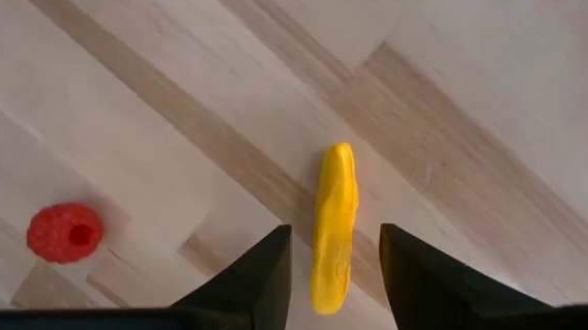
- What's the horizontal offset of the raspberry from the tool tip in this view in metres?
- 0.101 m to the left
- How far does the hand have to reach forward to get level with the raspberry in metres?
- 0.012 m
